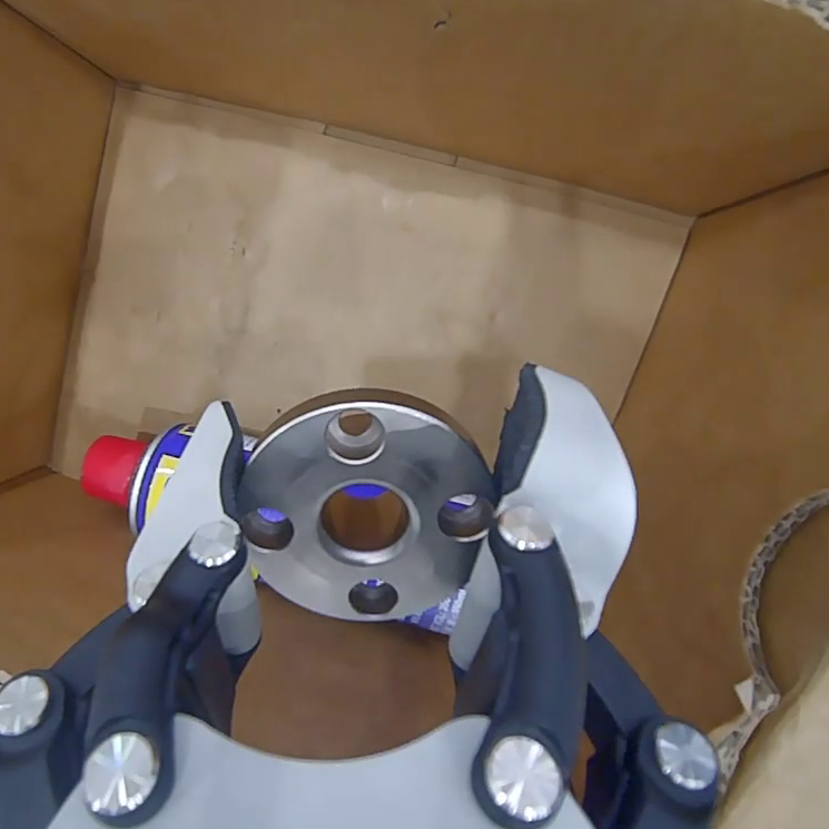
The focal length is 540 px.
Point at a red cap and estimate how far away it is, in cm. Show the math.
Location: (109, 464)
Endpoints: (99, 497), (121, 438)
Size in pixels = √((121 - 99)² + (497 - 438)²) = 63 px
True size ≈ 3.0 cm
Depth = focal length · true size / size in pixels = 540 · 3.0 / 63 = 25.7 cm
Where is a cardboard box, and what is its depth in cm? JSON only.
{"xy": [30, 158], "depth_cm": 22.5}
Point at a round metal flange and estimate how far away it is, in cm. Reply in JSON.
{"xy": [395, 447], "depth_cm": 10.9}
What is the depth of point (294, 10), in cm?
15.0
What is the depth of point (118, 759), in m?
0.059
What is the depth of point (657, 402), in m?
0.221
